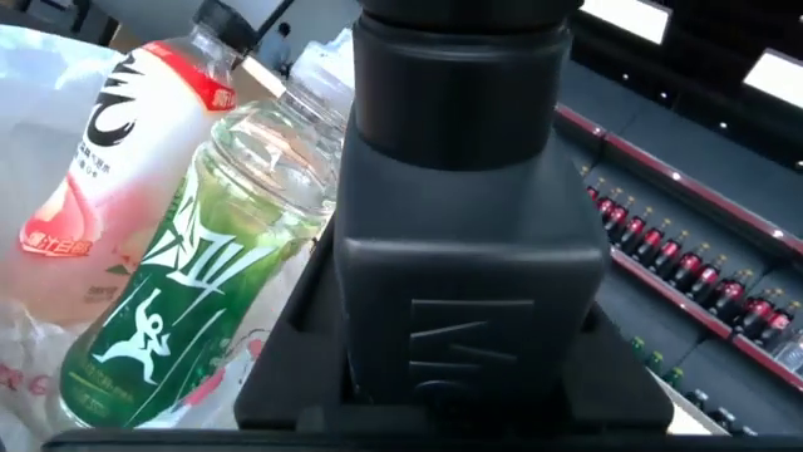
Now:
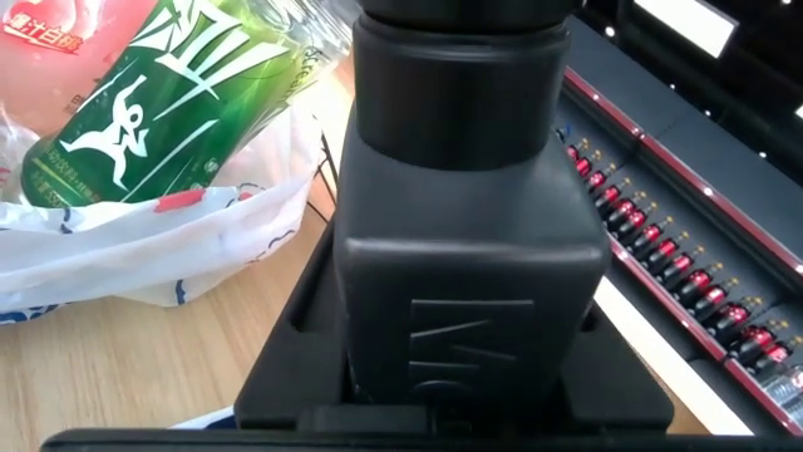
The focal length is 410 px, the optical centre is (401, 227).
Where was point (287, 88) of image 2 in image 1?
[281, 262]
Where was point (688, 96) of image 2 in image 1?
[639, 90]
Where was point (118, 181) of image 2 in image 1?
[148, 379]
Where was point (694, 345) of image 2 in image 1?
[698, 327]
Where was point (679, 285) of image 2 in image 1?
[672, 272]
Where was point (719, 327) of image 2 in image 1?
[719, 305]
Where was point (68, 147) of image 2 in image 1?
[101, 359]
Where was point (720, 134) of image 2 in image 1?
[676, 120]
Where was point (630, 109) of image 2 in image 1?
[588, 112]
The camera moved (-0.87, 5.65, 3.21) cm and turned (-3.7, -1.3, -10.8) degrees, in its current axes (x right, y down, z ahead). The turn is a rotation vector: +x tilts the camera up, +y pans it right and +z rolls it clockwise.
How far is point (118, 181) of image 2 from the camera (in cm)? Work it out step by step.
In image 1: (148, 379)
Lens distortion: small
Corrected for the turn = (148, 379) rotated by (3.7, 1.3, 10.8) degrees = (144, 301)
Shift in y = 301 - 181 = 120 px
Pixels from centre = 301 - 227 = 74 px
Depth = (focal length × move down - pixels from centre × move ahead) / shift = (410 × 5.65 - 74 × 3.21) / 120 = (2316.5 - 237.54) / 120 = 2078.96 / 120 = 17.3 cm
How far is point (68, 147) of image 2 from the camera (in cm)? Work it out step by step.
In image 1: (101, 359)
Lens distortion: small
Corrected for the turn = (101, 359) rotated by (3.7, 1.3, 10.8) degrees = (103, 273)
Shift in y = 273 - 147 = 126 px
Pixels from centre = 273 - 227 = 46 px
Depth = (focal length × move down - pixels from centre × move ahead) / shift = (410 × 5.65 - 46 × 3.21) / 126 = (2316.5 - 147.66) / 126 = 2168.84 / 126 = 17.2 cm
